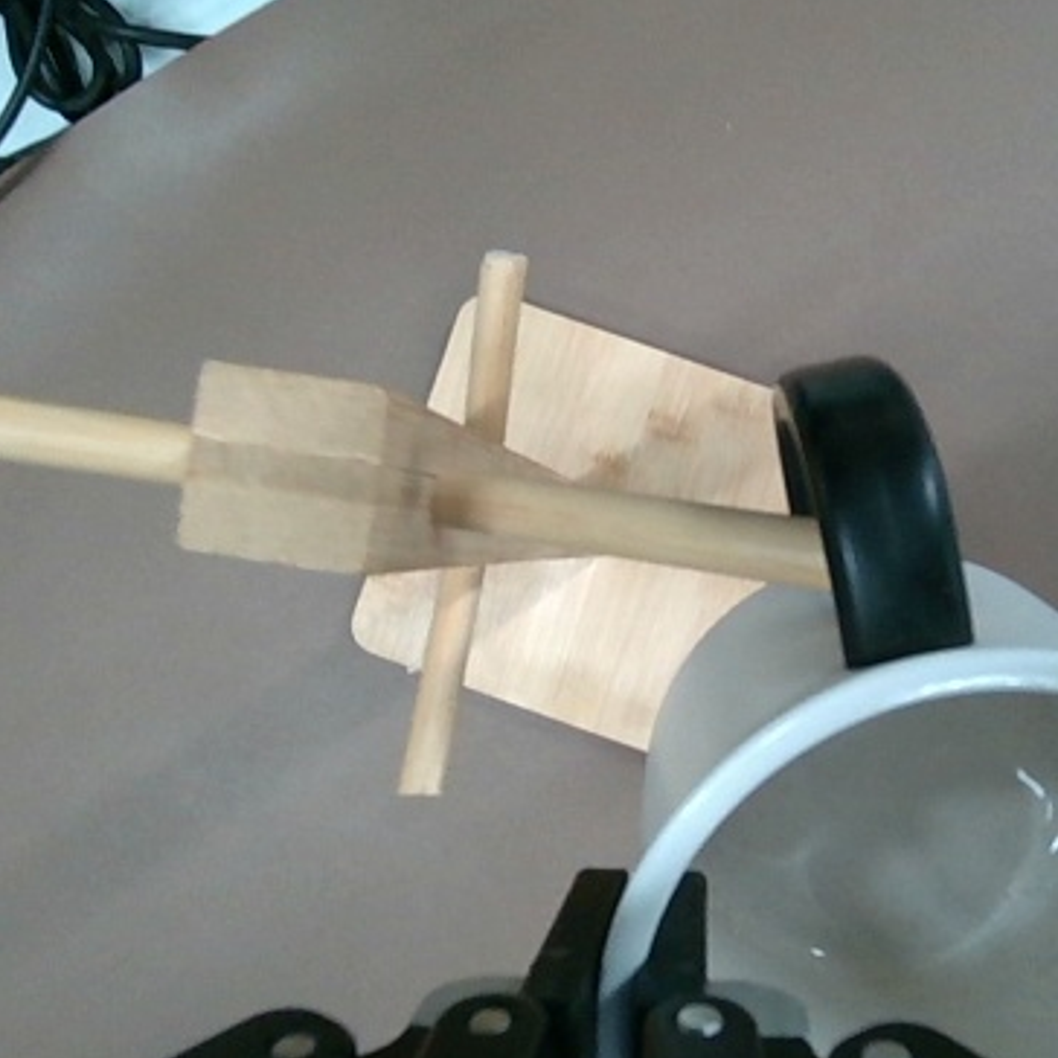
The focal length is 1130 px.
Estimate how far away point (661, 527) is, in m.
0.163
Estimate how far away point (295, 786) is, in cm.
48.8
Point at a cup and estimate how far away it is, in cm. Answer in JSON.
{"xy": [998, 838], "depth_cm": 22.4}
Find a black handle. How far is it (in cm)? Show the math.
Position in the image: (861, 469)
Edge pixels: (840, 362), (902, 655)
Size in pixels = sqrt((902 - 840)^2 + (655 - 362)^2) = 299 px
Physical size: about 4.0 cm
Depth = focal length * physical size / size in pixels = 1130 * 4.0 / 299 = 15.1 cm
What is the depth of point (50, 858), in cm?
49.0
